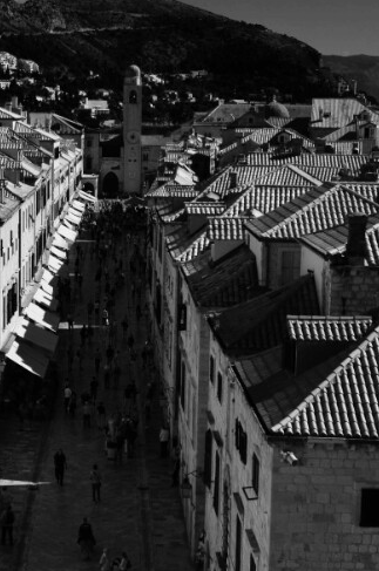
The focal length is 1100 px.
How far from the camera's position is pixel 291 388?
19.8 metres

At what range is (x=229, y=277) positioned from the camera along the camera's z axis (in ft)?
102

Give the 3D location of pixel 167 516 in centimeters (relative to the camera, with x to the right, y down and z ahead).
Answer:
(-71, 721, 3454)

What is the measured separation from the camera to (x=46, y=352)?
49.1 m

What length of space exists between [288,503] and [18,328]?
32305 mm

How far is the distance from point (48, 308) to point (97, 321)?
4423 mm

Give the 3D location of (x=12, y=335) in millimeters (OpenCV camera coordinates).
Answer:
(-7687, 2194, 47374)

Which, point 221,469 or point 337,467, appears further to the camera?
point 221,469

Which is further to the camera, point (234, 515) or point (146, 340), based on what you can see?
point (146, 340)

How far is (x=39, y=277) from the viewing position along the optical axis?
61.9 meters

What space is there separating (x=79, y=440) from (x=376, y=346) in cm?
2435

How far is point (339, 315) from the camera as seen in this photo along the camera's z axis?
2351 centimetres

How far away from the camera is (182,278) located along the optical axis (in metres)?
35.9

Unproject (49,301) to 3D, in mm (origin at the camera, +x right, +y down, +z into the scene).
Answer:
(-7619, 899, 59659)

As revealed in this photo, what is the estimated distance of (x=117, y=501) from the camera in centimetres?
3589

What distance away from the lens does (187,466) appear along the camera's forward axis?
33.7m

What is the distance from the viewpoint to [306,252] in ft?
88.0

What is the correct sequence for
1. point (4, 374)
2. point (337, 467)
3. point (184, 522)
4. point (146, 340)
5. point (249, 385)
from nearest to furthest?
point (337, 467) → point (249, 385) → point (184, 522) → point (4, 374) → point (146, 340)

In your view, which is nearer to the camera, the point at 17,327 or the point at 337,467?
the point at 337,467

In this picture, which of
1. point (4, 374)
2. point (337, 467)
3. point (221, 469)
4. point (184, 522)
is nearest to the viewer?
point (337, 467)

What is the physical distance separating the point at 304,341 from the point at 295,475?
3075 millimetres

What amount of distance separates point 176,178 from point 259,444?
51.8 m

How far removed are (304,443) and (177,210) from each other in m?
33.9
